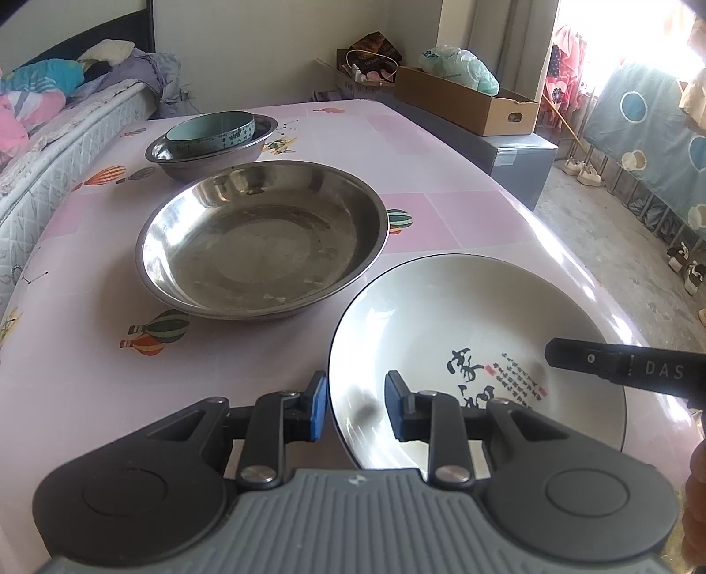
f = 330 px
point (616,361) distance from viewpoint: 13.8 cm
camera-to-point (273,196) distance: 29.0 cm
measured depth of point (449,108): 79.2 cm
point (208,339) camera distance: 20.2 cm
